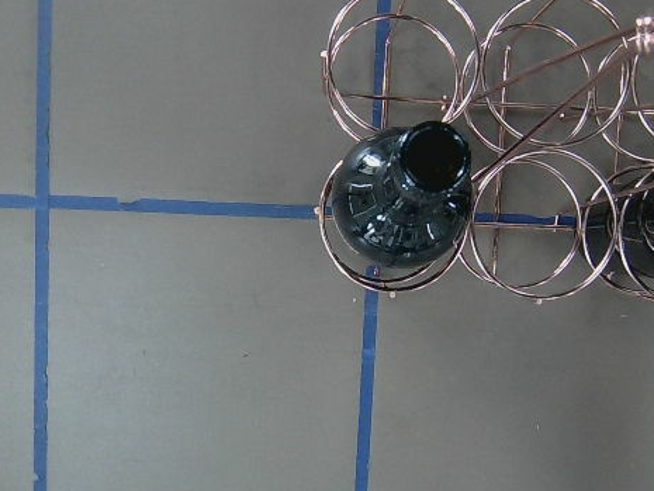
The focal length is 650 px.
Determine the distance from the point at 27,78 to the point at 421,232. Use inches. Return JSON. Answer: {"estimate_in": 13.2}
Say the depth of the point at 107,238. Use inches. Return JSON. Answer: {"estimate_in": 19.2}
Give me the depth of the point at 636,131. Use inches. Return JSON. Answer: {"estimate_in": 18.8}
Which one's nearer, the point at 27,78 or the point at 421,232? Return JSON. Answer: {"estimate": "point at 421,232"}
